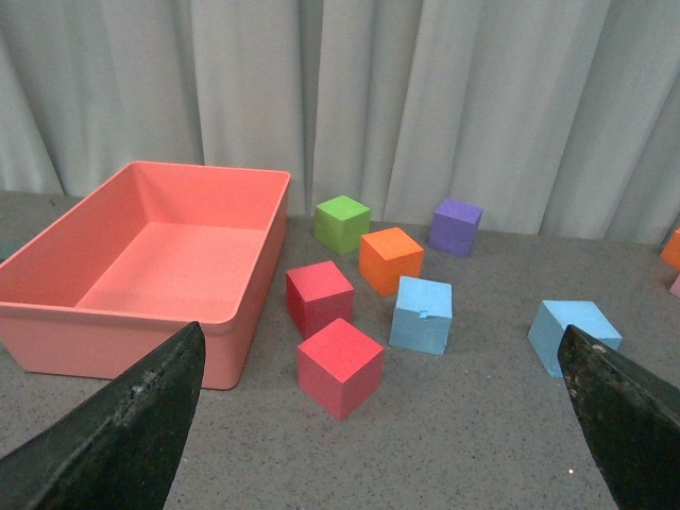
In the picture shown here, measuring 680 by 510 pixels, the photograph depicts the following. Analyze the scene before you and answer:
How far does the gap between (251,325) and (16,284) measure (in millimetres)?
232

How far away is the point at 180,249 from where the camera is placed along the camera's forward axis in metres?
0.623

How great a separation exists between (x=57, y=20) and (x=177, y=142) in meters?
0.230

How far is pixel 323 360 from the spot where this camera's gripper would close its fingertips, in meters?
0.294

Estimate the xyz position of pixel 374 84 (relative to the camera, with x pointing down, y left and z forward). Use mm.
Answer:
(-261, -52, 625)

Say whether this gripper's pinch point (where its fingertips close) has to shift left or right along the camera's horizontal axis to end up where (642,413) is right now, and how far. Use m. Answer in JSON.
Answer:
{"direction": "right", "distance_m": 0.044}

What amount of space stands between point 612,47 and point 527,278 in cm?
33.6

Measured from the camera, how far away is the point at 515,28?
1.820ft

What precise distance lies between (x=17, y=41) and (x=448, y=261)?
0.729 metres

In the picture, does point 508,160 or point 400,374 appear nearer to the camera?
point 400,374

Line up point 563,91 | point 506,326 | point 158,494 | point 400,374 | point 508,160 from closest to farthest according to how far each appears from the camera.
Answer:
point 158,494 < point 400,374 < point 506,326 < point 563,91 < point 508,160

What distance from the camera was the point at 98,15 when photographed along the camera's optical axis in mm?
605

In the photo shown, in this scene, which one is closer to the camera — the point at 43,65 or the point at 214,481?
the point at 214,481

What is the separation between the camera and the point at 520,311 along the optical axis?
1.804ft

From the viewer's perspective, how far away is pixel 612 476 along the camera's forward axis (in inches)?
3.27

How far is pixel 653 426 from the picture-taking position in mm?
73

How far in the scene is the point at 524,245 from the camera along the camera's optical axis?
0.695 m

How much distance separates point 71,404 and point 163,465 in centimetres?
39.8

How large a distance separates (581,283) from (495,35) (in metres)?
0.368

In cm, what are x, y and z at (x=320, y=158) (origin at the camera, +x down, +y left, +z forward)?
(-16.2, 3.0, 67.2)

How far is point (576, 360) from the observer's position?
0.305 ft

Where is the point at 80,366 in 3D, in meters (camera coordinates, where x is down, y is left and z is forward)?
(0.102, 0.253, 0.410)

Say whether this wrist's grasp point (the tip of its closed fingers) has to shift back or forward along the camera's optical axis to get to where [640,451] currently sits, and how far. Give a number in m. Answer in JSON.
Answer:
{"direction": "back", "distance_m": 0.026}

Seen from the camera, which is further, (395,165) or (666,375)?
(395,165)

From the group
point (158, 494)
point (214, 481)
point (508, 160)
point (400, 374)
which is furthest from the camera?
point (508, 160)

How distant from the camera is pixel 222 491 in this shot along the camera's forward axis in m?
0.338

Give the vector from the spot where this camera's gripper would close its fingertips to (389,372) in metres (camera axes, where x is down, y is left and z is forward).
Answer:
(0.101, -0.043, 0.352)
